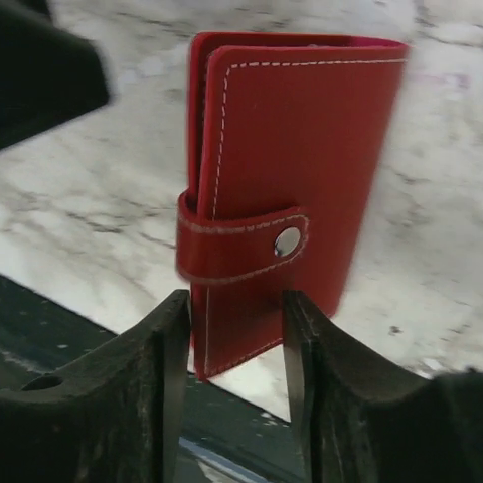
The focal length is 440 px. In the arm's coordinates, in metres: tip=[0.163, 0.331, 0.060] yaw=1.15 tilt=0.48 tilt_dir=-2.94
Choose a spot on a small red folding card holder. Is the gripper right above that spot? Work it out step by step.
Small red folding card holder: pixel (294, 93)
Where the gripper would land: (237, 298)
Error right in the image ≈ 0.019 m
Error up in the image ≈ 0.069 m
Image right, in the arm's axes = (cos(yaw), sin(yaw)) = (cos(1.15), sin(1.15)) = (0.408, 0.913)
Image up, in the arm's axes = (-sin(yaw), cos(yaw)) = (-0.913, 0.408)
Move = error right · image right + error up · image up = 0.019 · (0.408, 0.913) + 0.069 · (-0.913, 0.408) = (-0.055, 0.045) m
New position = tip + move = (0.163, 0.331) + (-0.055, 0.045) = (0.108, 0.376) m
Length of the move = √((-0.055)² + 0.045²) = 0.071 m
Lined up (within 0.02 m)? 0.071 ≥ 0.02, so no
